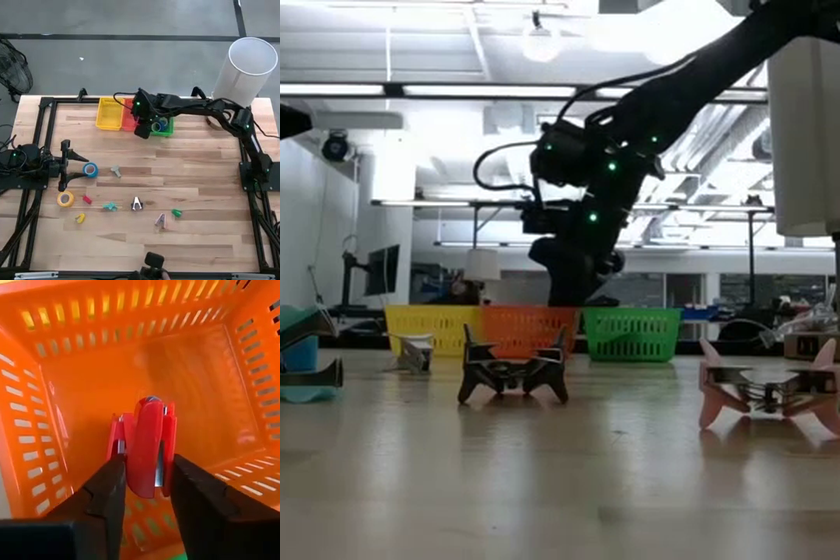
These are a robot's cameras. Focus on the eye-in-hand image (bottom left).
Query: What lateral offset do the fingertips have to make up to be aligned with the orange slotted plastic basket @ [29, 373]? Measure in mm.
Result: 60 mm to the left
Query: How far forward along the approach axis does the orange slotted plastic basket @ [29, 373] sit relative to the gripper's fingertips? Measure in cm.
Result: 3.0 cm
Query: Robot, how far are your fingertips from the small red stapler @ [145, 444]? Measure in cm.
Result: 1.7 cm
